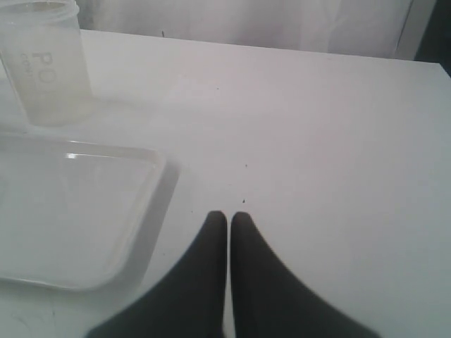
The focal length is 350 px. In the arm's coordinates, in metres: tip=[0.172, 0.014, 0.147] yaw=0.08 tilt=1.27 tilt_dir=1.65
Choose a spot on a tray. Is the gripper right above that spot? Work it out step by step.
Tray: pixel (151, 170)
Where the gripper would land: below the image
Offset right in the image ≈ -0.080 m
Offset up in the image ≈ 0.222 m
Image right, in the arm's axes = (cos(yaw), sin(yaw)) = (cos(0.08), sin(0.08)) = (0.997, 0.080)
Image up, in the arm's axes = (-sin(yaw), cos(yaw)) = (-0.080, 0.997)
Move = offset right · image right + offset up · image up = -0.080 · (0.997, 0.080) + 0.222 · (-0.080, 0.997) = (-0.098, 0.215) m
Target = tip + move = (0.172, 0.014) + (-0.098, 0.215) = (0.074, 0.229) m
Length of the move = √((-0.098)² + 0.215²) = 0.236 m
Lined up (within 0.02 m)? 0.236 ≥ 0.02, so no
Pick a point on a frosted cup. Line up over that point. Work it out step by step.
Frosted cup: pixel (49, 63)
Where the gripper would land: below the image
Offset right in the image ≈ -0.203 m
Offset up in the image ≈ 0.316 m
Image right, in the arm's axes = (cos(yaw), sin(yaw)) = (cos(0.08), sin(0.08)) = (0.997, 0.080)
Image up, in the arm's axes = (-sin(yaw), cos(yaw)) = (-0.080, 0.997)
Move = offset right · image right + offset up · image up = -0.203 · (0.997, 0.080) + 0.316 · (-0.080, 0.997) = (-0.228, 0.299) m
Target = tip + move = (0.172, 0.014) + (-0.228, 0.299) = (-0.056, 0.313) m
Length of the move = √((-0.228)² + 0.299²) = 0.376 m
Lined up before the move (within 0.02 m)? 0.376 ≥ 0.02, so no
